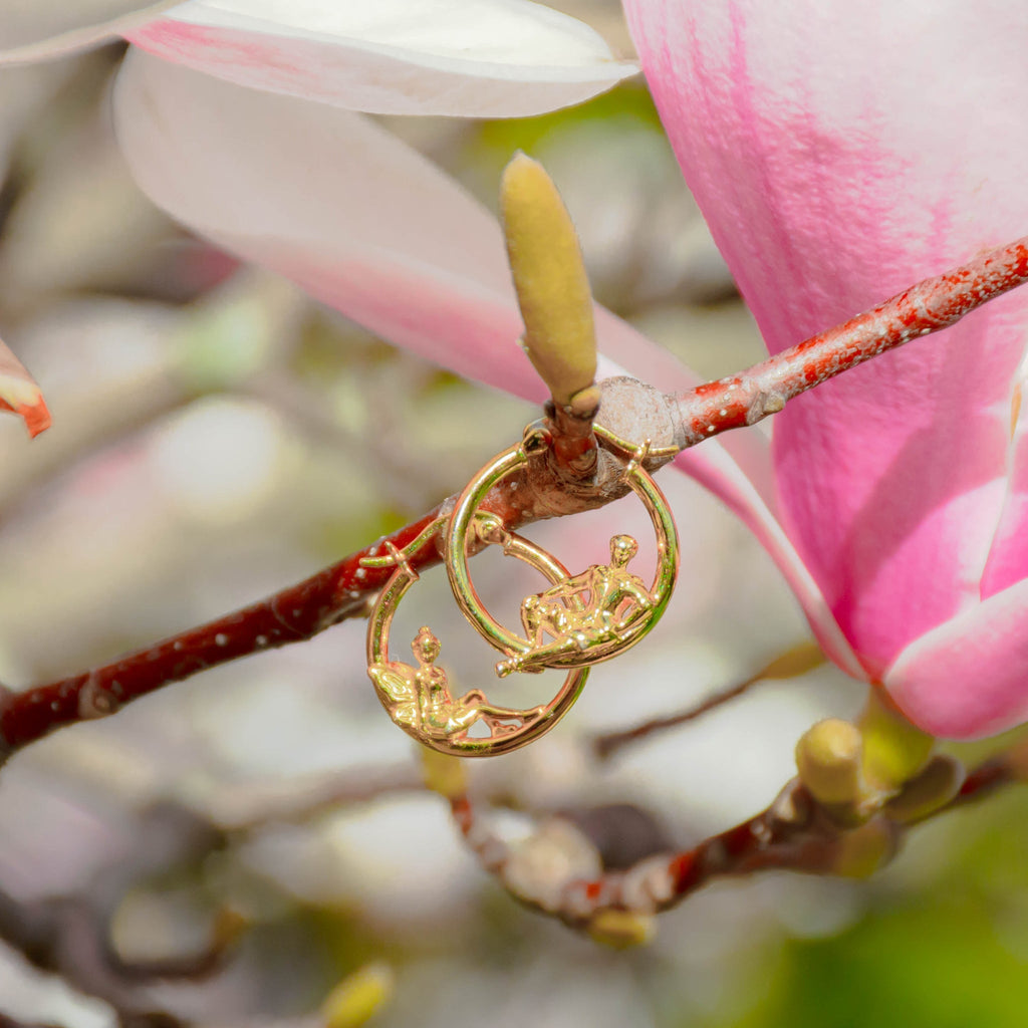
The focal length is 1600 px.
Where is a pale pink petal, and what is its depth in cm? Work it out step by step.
Pixel: (382, 248)
Edges: (120, 73), (855, 665)
Span in pixels = √((855 - 120)² + (665 - 73)²) = 944 px
Actual span ≈ 9.4 cm
Distance = focal length × actual span / span in pixels = 1600 × 9.4 / 944 = 15.9 cm
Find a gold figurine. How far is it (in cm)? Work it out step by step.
Pixel: (436, 699)
Edges: (370, 667), (512, 730)
Span in pixels = √((512 - 370)² + (730 - 667)²) = 155 px
Actual span ≈ 1.3 cm
Distance = focal length × actual span / span in pixels = 1600 × 1.3 / 155 = 13.4 cm
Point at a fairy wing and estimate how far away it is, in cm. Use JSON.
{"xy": [397, 690], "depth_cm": 13.8}
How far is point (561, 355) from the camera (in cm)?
10.8
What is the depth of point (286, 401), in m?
0.228
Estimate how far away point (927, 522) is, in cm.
14.8
